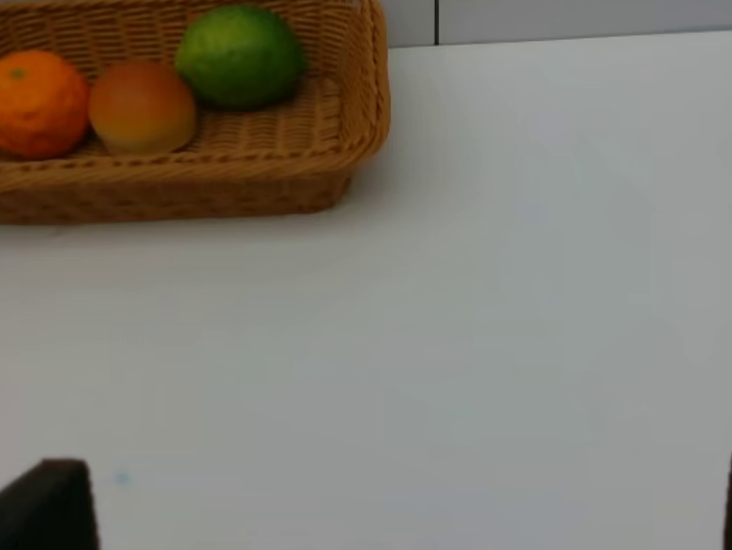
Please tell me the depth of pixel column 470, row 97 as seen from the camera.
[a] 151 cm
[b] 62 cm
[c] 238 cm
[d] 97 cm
[b] 62 cm
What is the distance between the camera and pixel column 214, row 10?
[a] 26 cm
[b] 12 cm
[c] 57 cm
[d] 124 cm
[c] 57 cm
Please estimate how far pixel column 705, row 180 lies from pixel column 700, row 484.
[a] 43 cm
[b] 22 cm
[b] 22 cm
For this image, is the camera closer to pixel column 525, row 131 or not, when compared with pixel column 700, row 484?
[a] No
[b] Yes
[a] No
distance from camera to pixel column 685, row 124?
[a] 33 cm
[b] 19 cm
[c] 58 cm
[c] 58 cm
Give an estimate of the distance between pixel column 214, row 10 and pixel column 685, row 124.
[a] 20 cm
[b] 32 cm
[b] 32 cm
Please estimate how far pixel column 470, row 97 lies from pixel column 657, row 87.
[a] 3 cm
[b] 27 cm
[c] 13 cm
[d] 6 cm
[c] 13 cm
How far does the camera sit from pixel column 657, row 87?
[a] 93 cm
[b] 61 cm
[b] 61 cm
